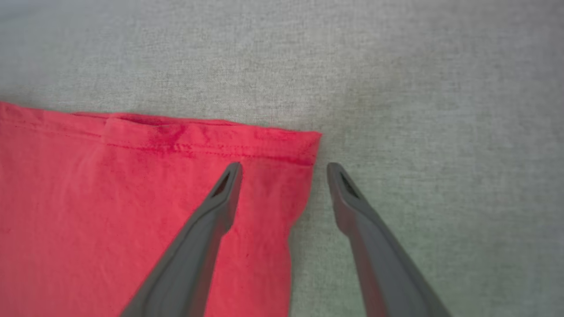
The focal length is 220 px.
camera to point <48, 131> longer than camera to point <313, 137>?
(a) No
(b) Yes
(b)
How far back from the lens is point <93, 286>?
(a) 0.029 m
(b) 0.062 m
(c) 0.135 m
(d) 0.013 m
(c)
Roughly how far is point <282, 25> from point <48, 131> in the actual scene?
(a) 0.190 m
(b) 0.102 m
(a)
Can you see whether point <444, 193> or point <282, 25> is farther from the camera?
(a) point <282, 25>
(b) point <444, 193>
(a)
